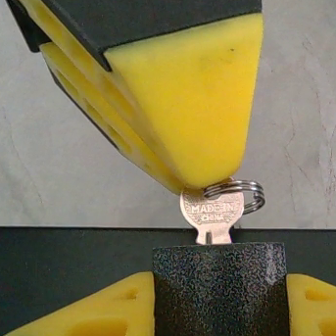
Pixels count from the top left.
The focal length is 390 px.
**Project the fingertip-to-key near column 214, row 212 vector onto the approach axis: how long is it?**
1.5 centimeters

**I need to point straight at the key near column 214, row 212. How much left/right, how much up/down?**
0.2 centimeters left; 1.5 centimeters up

